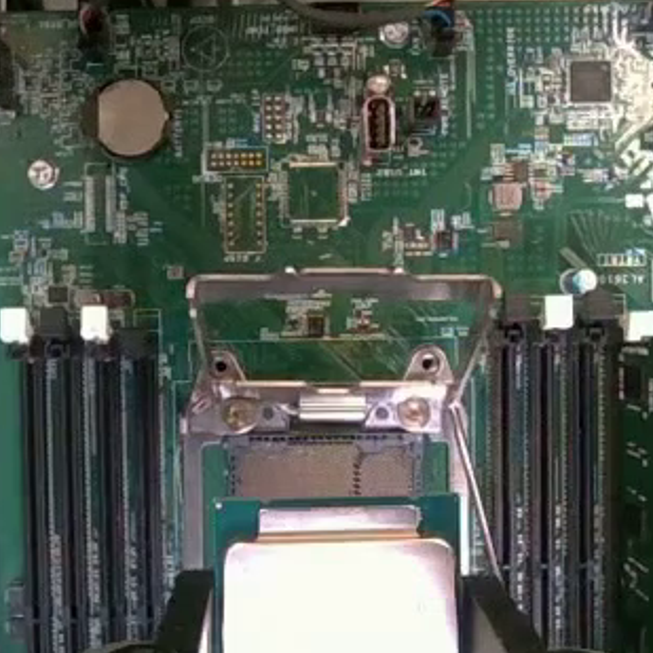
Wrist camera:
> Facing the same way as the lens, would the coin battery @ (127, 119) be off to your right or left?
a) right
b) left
b)
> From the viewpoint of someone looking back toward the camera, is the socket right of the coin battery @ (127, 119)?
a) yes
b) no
b)
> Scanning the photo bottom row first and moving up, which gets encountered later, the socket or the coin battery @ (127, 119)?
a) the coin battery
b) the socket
a)
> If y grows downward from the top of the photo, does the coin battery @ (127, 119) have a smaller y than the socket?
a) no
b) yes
b)
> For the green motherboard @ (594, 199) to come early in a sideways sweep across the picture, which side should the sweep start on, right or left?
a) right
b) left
a)
